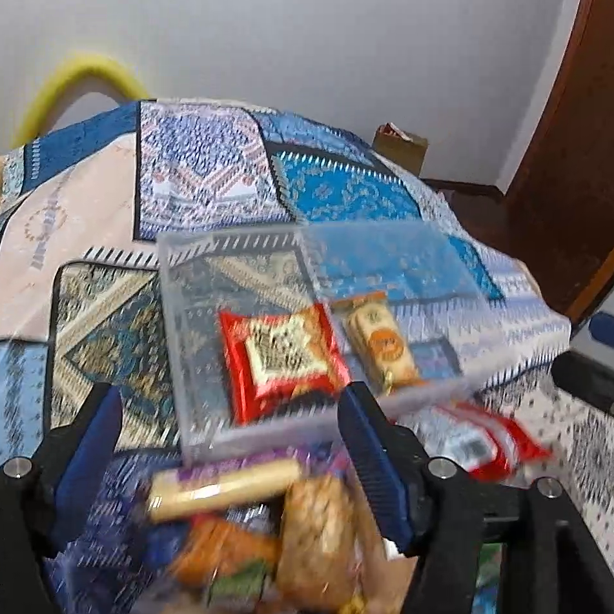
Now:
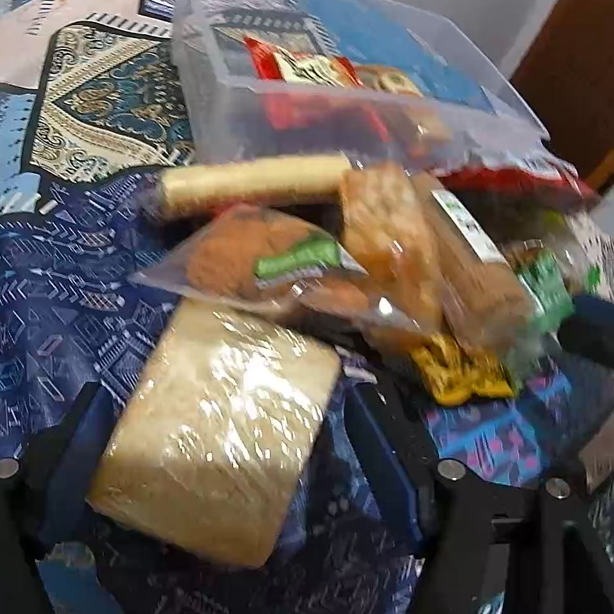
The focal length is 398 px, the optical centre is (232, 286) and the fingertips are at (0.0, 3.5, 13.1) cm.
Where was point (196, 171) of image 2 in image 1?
[174, 488]
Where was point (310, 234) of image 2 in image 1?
[250, 562]
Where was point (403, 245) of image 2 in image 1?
[315, 578]
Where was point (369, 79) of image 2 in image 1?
[344, 323]
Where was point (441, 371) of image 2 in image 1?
out of view
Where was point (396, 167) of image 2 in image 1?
[331, 484]
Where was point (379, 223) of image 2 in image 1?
[301, 557]
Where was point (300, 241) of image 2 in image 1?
[241, 570]
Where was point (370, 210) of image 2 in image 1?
[299, 540]
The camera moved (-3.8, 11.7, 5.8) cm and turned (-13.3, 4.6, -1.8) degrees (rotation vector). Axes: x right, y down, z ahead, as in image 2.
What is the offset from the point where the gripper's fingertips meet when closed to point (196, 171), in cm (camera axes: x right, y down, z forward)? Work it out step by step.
Same point in image 1: (174, 488)
Lens distortion: too large to triangulate
Estimated depth ≈ 16.6 cm
Right of the camera ≈ -1.5 cm
Down from the camera ≈ -5.0 cm
From the fingertips = (right, down, depth) - fingertips = (-1.5, -5.0, 16.6) - (0.0, 3.5, 13.1) = (-1.5, -8.5, 3.5) cm
Between the fingers? no
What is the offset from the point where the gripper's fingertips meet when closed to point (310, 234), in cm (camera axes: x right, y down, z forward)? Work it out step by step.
Same point in image 1: (250, 562)
Lens distortion: too large to triangulate
Estimated depth ≈ 13.3 cm
Right of the camera = (x - centre x) * depth / focal length = (310 - 232) * 13.3 / 398 = 2.6 cm
Down from the camera = (y - centre y) * depth / focal length = (234 - 286) * 13.3 / 398 = -1.7 cm
From the fingertips = (right, down, depth) - fingertips = (2.6, -1.7, 13.3) - (0.0, 3.5, 13.1) = (2.6, -5.2, 0.2) cm
Between the fingers? no
